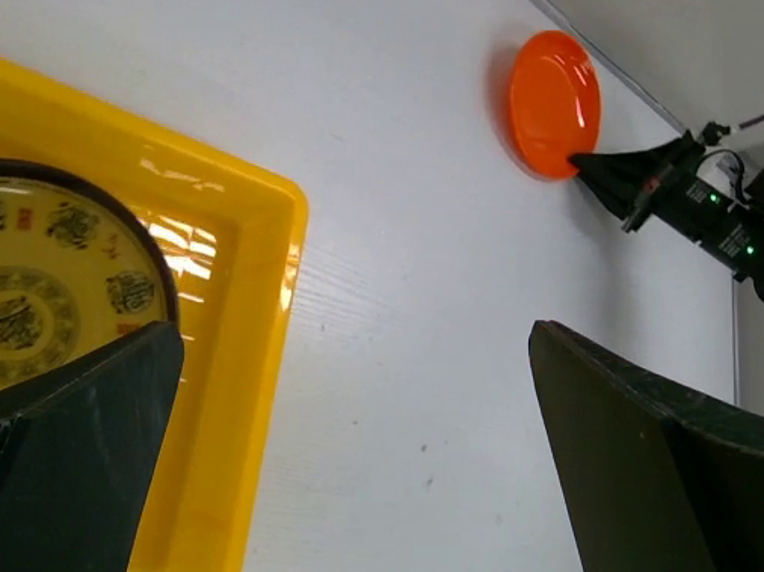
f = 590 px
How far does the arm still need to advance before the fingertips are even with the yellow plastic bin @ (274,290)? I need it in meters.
Close to 0.126 m.

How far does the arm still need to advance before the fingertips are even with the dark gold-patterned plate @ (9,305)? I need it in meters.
Close to 0.074 m.

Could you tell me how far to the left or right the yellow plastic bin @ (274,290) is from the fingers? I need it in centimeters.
It's 5.3 cm left.

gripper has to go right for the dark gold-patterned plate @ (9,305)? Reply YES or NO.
NO

